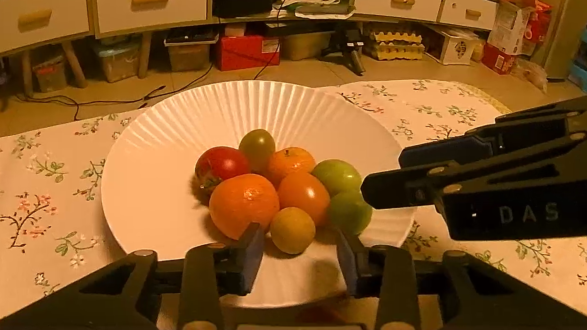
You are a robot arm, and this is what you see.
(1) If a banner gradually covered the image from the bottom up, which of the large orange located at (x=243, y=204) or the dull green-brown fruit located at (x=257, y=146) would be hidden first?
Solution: the large orange
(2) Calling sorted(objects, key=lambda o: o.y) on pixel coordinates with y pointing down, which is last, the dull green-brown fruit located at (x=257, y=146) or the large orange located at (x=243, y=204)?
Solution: the large orange
